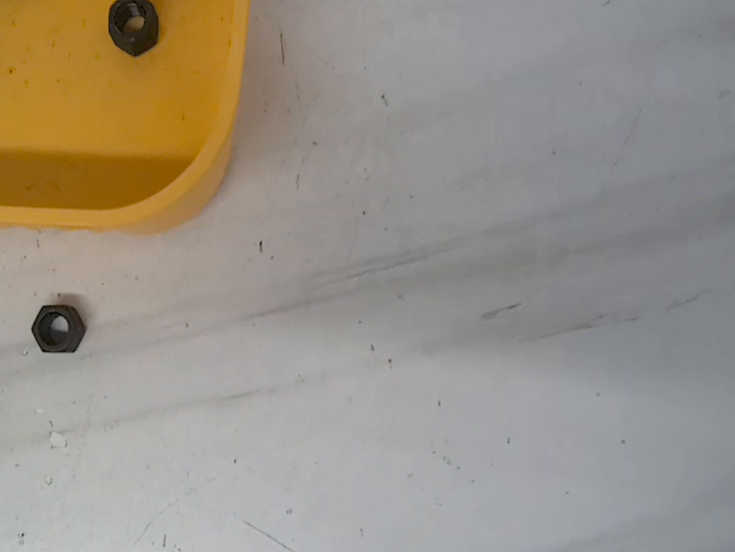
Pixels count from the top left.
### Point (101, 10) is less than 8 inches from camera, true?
No.

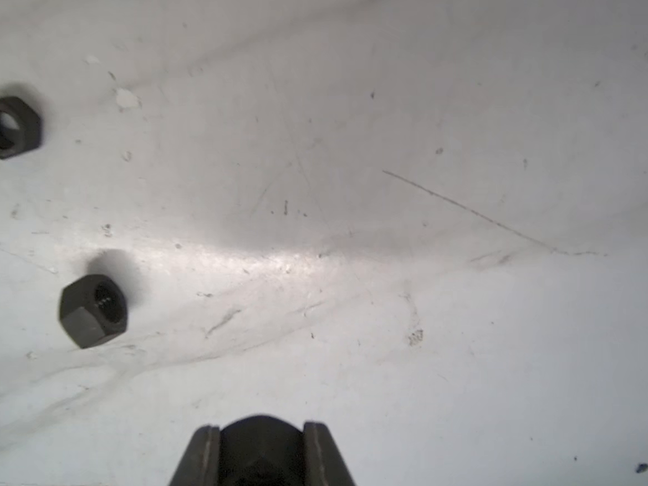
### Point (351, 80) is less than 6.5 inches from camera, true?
Yes.

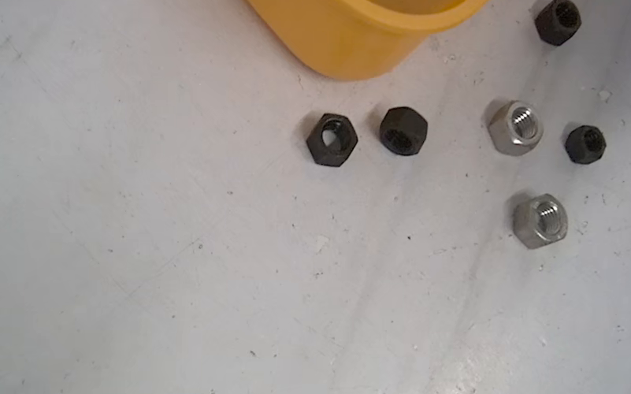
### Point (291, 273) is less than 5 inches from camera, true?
No.

